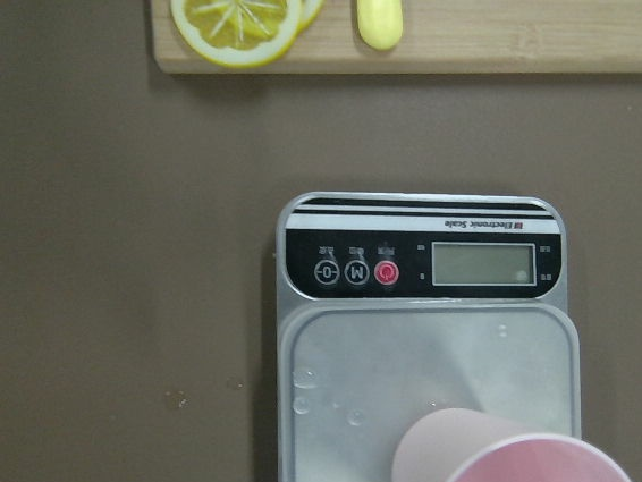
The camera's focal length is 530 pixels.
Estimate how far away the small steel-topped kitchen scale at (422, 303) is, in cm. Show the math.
True size ~ 14.3 cm
Opposite edges: (278, 369), (577, 365)
Size in pixels = sqrt((577 - 278)**2 + (369 - 365)**2) = 299 px
Distance from the camera = focal length * true size / size in pixels = 530 * 14.3 / 299 = 25.3 cm
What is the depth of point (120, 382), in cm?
25.8
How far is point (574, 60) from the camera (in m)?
0.281
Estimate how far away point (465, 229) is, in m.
0.264
